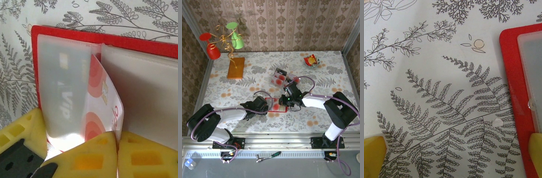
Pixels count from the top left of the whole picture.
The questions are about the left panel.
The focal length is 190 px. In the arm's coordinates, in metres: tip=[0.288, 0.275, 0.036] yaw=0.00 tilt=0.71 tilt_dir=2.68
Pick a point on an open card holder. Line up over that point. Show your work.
Open card holder: at (176, 53)
Spot straight below the gripper: (137, 126)
Gap right in the image ≈ 0.021 m
Gap up in the image ≈ 0.043 m
Image right, in the arm's axes = (cos(yaw), sin(yaw)) = (cos(0.00), sin(0.00)) = (1.000, 0.000)
Image up, in the arm's axes = (-sin(yaw), cos(yaw)) = (0.000, 1.000)
Move = gap right × image right + gap up × image up = 0.021 × (1.000, 0.000) + 0.043 × (0.000, 1.000) = (0.021, 0.043) m
Target = tip + move = (0.288, 0.275) + (0.021, 0.043) = (0.309, 0.318) m
Distance to move = √(0.021² + 0.043²) = 0.048 m
Lined up before moving (within 0.02 m)? 0.048 ≥ 0.02, so no
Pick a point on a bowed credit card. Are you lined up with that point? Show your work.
Bowed credit card: at (101, 93)
Spot straight below the gripper: (137, 126)
Gap right in the image ≈ -0.020 m
Gap up in the image ≈ 0.019 m
Image right, in the arm's axes = (cos(yaw), sin(yaw)) = (cos(0.00), sin(0.00)) = (1.000, 0.000)
Image up, in the arm's axes = (-sin(yaw), cos(yaw)) = (0.000, 1.000)
Move = gap right × image right + gap up × image up = -0.020 × (1.000, 0.000) + 0.019 × (0.000, 1.000) = (-0.020, 0.019) m
Target = tip + move = (0.288, 0.275) + (-0.020, 0.019) = (0.268, 0.294) m
Distance to move = √((-0.020)² + 0.019²) = 0.028 m
Lined up (within 0.02 m)? 0.028 ≥ 0.02, so no
